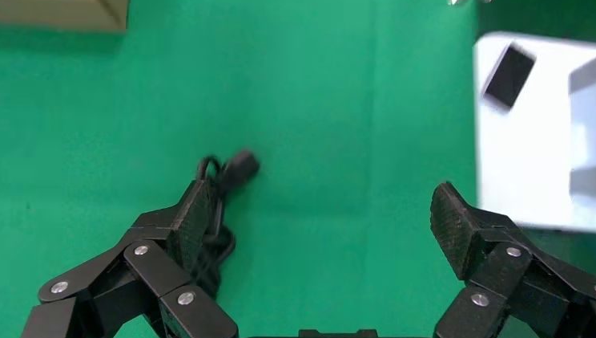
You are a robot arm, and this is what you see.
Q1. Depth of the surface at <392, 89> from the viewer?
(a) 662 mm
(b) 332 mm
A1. (b)

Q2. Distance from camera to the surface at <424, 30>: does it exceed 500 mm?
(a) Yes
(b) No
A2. (b)

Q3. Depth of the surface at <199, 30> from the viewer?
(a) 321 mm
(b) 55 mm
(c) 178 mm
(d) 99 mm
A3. (a)

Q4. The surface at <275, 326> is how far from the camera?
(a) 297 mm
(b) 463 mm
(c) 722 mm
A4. (a)

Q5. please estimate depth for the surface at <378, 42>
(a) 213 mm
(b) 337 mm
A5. (b)

